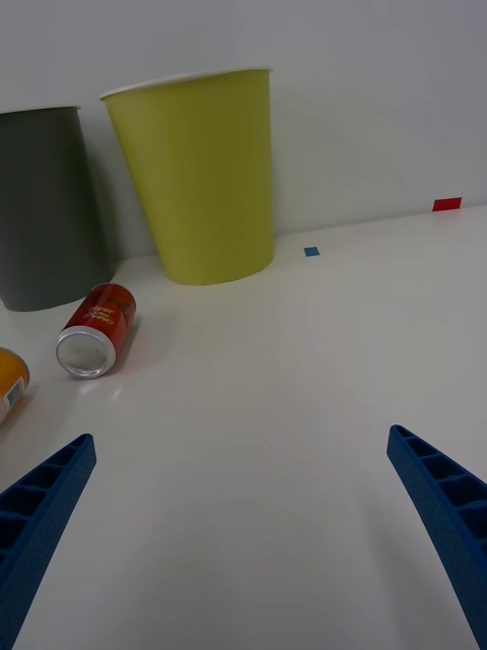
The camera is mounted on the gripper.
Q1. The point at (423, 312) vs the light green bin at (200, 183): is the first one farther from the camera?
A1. No

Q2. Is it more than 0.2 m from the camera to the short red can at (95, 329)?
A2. Yes

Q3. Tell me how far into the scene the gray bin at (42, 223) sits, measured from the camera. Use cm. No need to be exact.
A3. Close to 48 cm.

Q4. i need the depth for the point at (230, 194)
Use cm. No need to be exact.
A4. Around 46 cm.

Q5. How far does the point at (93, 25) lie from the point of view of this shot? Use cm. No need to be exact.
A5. About 51 cm from the camera.

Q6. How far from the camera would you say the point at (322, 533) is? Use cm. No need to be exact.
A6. The point at (322, 533) sits about 20 cm away.

